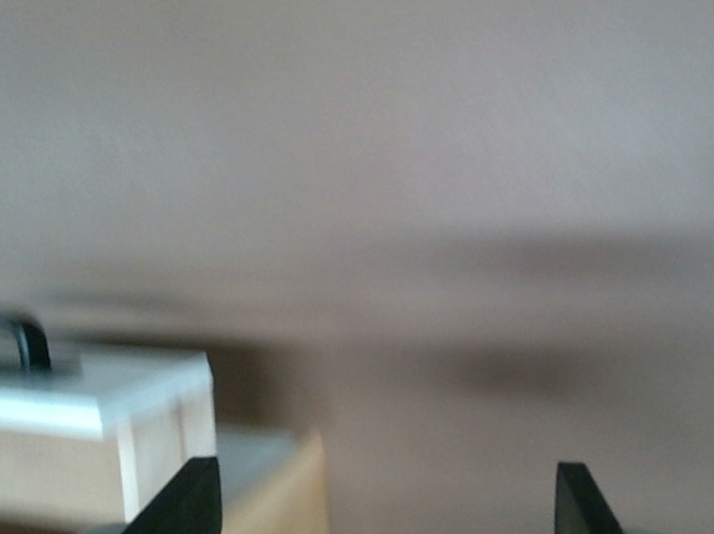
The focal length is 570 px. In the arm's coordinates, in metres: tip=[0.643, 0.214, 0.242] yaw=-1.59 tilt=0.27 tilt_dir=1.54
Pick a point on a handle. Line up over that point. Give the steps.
Handle: at (22, 325)
Where the gripper would land: (506, 312)
Gap right in the picture ≈ -0.273 m
Gap up in the picture ≈ 0.007 m, after correcting for the viewing angle (in raw pixels, the point is below the landing spot)
Picture right, in the arm's axes = (cos(yaw), sin(yaw)) = (cos(-1.59), sin(-1.59)) = (-0.019, -1.000)
Picture up, in the arm's axes = (-sin(yaw), cos(yaw)) = (1.000, -0.019)
Move = gap right × picture right + gap up × picture up = -0.273 × (-0.019, -1.000) + 0.007 × (1.000, -0.019) = (0.012, 0.273) m
Goal = tip + move = (0.643, 0.214) + (0.012, 0.273) = (0.655, 0.487) m
Distance to move = √(0.012² + 0.273²) = 0.273 m
Already lined up (within 0.02 m)? 0.273 ≥ 0.02, so no
